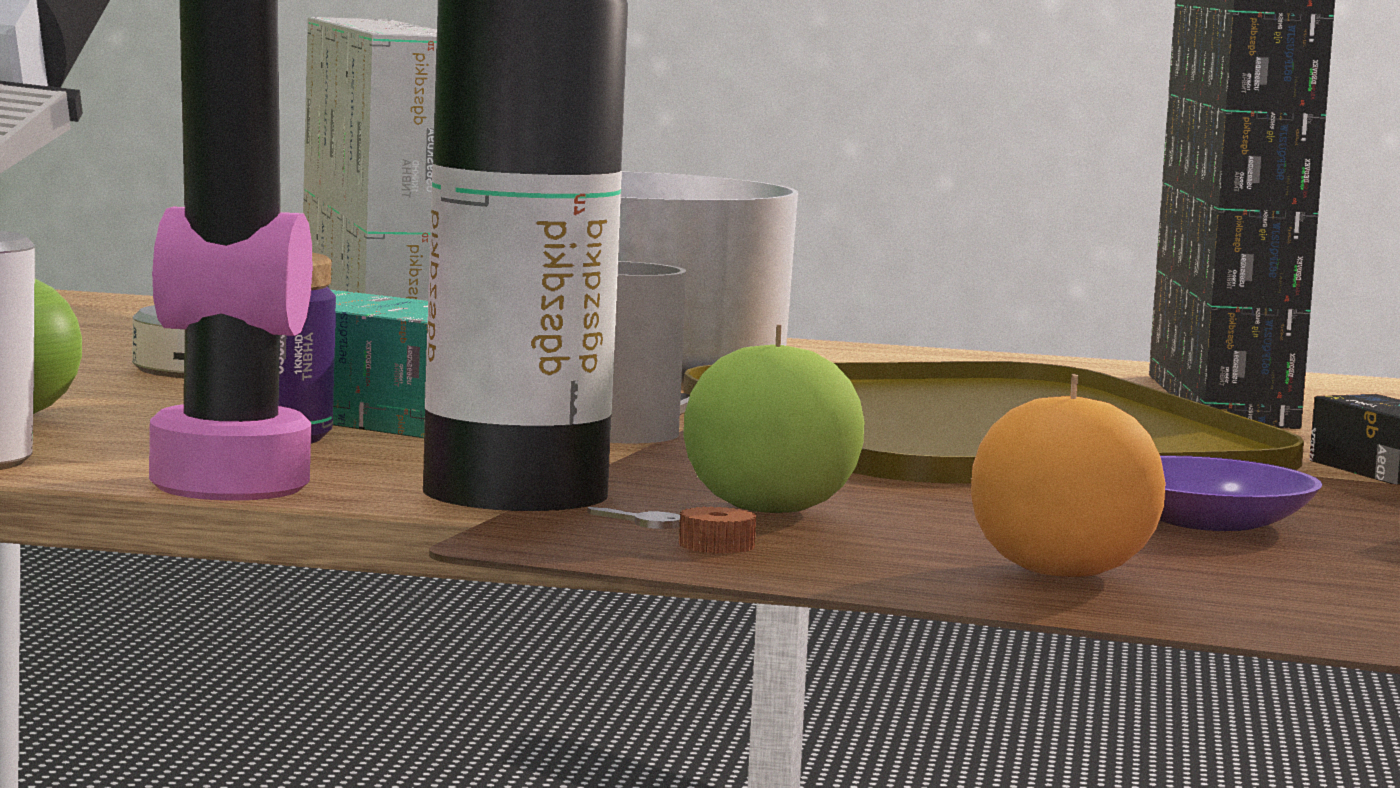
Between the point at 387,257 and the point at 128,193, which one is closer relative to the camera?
the point at 387,257

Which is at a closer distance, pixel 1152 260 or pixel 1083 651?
pixel 1083 651

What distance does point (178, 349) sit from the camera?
1659mm

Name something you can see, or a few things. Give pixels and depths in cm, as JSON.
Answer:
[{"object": "key", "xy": [641, 518], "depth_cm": 128.5}, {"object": "bowl", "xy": [1231, 482], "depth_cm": 139.4}]

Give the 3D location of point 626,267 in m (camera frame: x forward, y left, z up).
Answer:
(1.547, 0.040, 0.069)

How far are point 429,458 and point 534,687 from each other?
272.8 cm

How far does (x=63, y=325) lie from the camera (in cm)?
148.8

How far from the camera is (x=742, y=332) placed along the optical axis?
1722 millimetres

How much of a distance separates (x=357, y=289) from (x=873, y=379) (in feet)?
1.049

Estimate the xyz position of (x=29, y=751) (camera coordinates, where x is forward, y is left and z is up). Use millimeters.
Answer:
(3604, 850, -453)

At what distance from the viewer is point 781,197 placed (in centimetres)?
173.3

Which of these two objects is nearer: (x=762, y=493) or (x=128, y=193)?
(x=762, y=493)

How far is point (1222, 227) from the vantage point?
164.7 centimetres

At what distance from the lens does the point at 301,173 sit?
5.230 m

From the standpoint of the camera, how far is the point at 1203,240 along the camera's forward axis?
1.688m

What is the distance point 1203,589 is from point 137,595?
3.451 meters

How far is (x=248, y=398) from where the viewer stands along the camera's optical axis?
132.3 centimetres

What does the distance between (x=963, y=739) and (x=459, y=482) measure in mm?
2625
